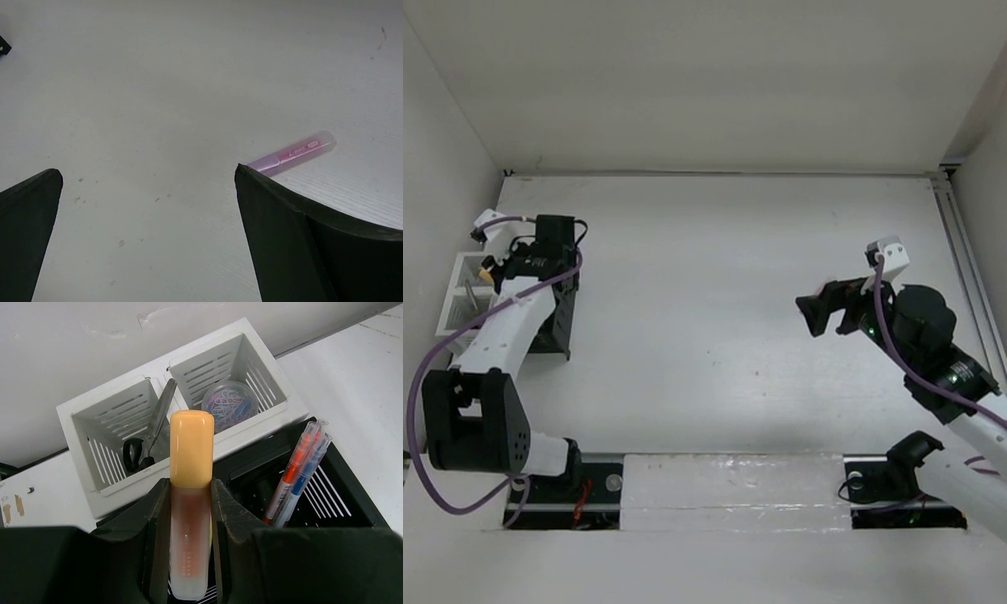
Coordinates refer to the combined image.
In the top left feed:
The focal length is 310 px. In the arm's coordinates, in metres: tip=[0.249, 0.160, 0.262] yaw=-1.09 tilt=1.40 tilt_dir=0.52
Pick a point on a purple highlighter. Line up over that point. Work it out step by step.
Purple highlighter: pixel (292, 152)
Going straight down, the gripper lands at: (200, 251)
Gap right in the picture ~ 0.121 m
Gap up in the picture ~ 0.105 m
Picture right, in the arm's axes = (cos(yaw), sin(yaw)) = (cos(-1.09), sin(-1.09)) = (0.462, -0.887)
Picture up, in the arm's axes = (-sin(yaw), cos(yaw)) = (0.887, 0.462)
Move = gap right * picture right + gap up * picture up = 0.121 * (0.462, -0.887) + 0.105 * (0.887, 0.462) = (0.149, -0.059) m
Goal = tip + move = (0.249, 0.160) + (0.149, -0.059) = (0.398, 0.101) m
Distance to move = sqrt(0.149**2 + (-0.059)**2) = 0.160 m
Lined up already (within 0.02 m)? 0.160 >= 0.02, so no
